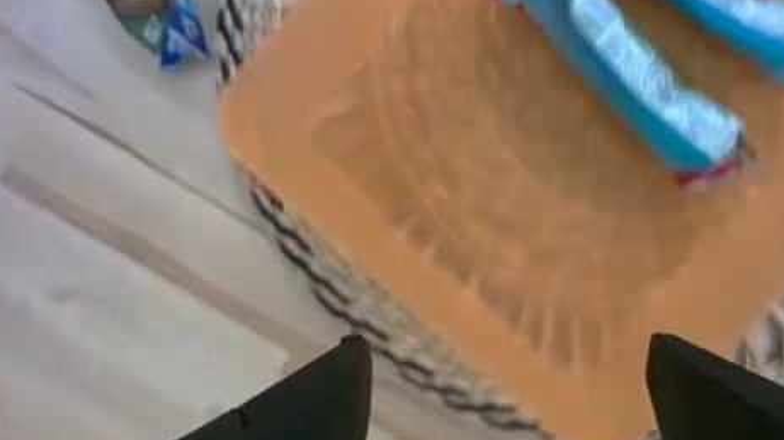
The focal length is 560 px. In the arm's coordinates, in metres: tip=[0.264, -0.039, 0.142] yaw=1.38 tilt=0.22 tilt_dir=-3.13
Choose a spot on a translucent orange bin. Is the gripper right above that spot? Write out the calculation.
Translucent orange bin: pixel (492, 223)
Going straight down, the gripper lands at: (509, 261)
Offset right in the image: about -0.008 m
Offset up in the image: about 0.017 m
Image right, in the arm's axes = (cos(yaw), sin(yaw)) = (cos(1.38), sin(1.38)) = (0.190, 0.982)
Image up, in the arm's axes = (-sin(yaw), cos(yaw)) = (-0.982, 0.190)
Move = offset right * image right + offset up * image up = -0.008 * (0.190, 0.982) + 0.017 * (-0.982, 0.190) = (-0.018, -0.005) m
Goal = tip + move = (0.264, -0.039) + (-0.018, -0.005) = (0.246, -0.044) m
Distance to move = sqrt((-0.018)^2 + (-0.005)^2) = 0.019 m
Lined up (within 0.02 m)? 0.019 < 0.02, so yes
